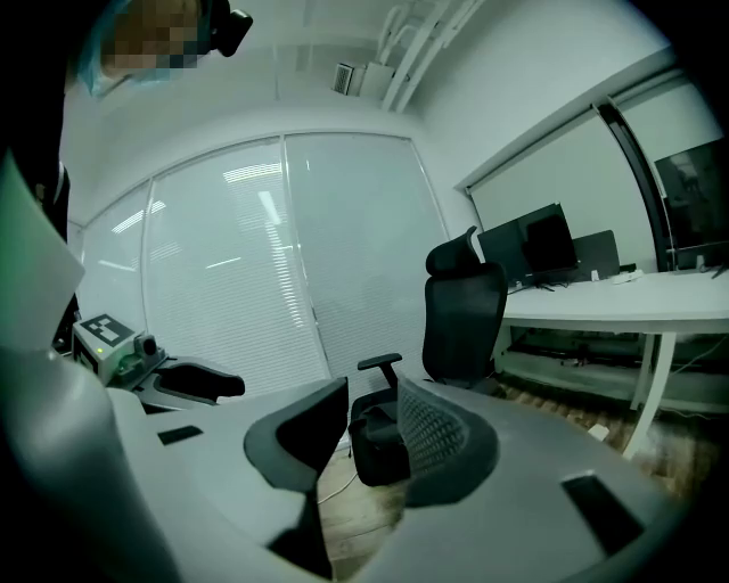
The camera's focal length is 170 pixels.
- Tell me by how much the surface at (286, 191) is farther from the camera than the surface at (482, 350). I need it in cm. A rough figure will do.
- Just about 56 cm.
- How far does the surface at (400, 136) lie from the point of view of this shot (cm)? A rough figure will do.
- It's roughly 140 cm from the lens.
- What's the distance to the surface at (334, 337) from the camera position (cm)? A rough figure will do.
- 109 cm.
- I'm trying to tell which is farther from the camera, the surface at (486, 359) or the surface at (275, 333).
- That would be the surface at (275, 333).
